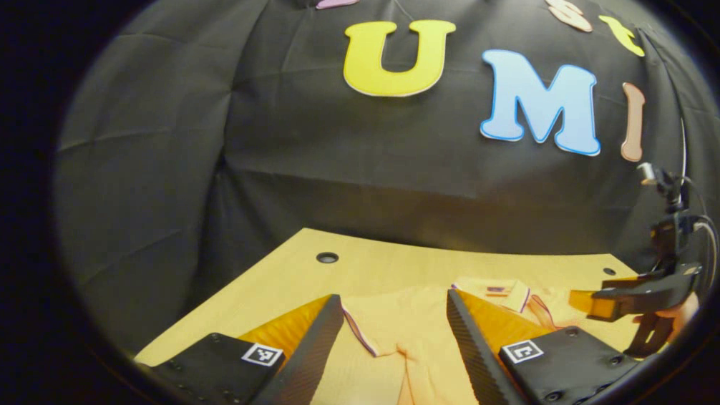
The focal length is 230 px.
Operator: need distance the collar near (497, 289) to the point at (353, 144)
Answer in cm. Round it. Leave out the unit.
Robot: 57
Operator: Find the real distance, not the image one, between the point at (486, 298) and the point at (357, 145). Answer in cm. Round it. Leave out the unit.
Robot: 56
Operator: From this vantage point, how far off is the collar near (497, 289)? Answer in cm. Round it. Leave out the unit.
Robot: 41
